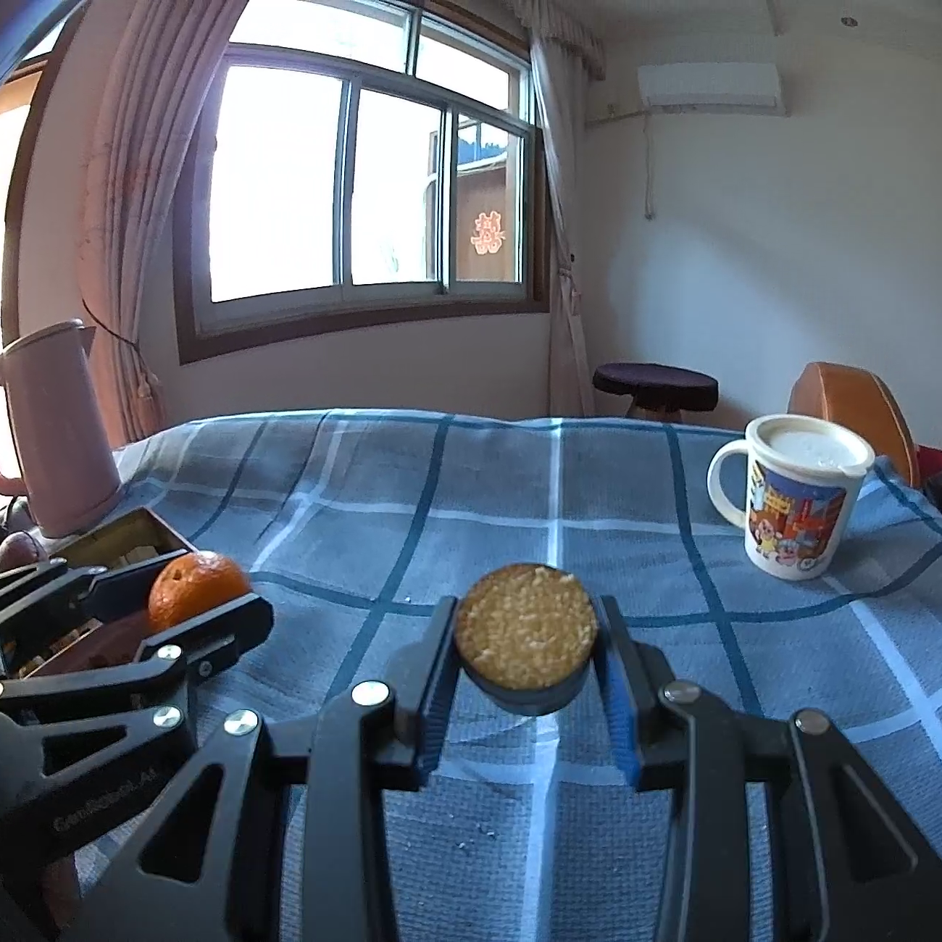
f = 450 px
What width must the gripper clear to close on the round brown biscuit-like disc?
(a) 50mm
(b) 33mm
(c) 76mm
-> b
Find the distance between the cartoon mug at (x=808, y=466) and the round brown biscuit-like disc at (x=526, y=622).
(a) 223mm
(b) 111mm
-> a
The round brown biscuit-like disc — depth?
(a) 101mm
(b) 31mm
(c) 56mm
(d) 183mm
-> a
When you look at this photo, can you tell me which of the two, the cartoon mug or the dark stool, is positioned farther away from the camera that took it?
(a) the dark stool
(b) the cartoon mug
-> a
